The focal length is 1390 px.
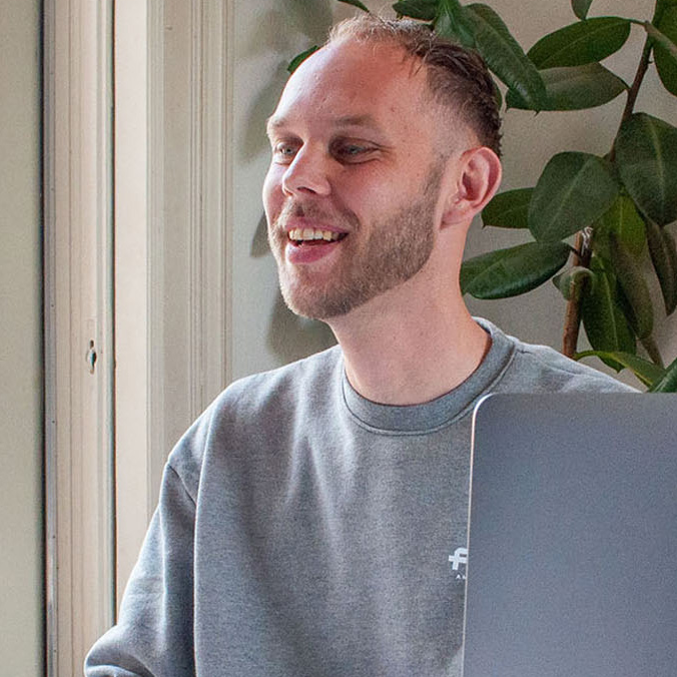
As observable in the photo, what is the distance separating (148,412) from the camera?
203 centimetres

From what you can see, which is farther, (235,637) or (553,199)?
(553,199)

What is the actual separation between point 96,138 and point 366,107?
25.1 inches

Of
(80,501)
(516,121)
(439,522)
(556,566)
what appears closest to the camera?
(556,566)

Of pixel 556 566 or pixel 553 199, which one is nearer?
pixel 556 566

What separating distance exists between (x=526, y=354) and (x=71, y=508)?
2.74 feet

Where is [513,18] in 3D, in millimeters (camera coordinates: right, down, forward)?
(331, -607, 2678)

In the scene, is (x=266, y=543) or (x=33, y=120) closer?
(x=266, y=543)

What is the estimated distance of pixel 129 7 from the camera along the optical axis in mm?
2068

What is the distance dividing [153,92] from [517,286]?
2.13ft

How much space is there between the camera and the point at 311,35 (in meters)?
2.34

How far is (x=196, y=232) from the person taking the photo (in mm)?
2122

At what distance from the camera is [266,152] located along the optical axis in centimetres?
225

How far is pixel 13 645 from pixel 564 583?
149 cm

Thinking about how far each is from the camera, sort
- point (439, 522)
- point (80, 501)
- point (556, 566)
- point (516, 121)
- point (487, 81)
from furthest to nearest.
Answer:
point (516, 121), point (80, 501), point (487, 81), point (439, 522), point (556, 566)

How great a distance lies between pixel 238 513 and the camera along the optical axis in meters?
1.45

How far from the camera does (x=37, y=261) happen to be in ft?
6.84

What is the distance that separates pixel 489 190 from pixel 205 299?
24.8 inches

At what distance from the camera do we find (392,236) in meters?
1.54

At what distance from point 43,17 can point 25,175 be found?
248 mm

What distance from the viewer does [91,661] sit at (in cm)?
145

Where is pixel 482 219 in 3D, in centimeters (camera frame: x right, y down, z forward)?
(24, -20, 233)

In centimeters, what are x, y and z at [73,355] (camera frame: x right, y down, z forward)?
(-40, 2, 206)
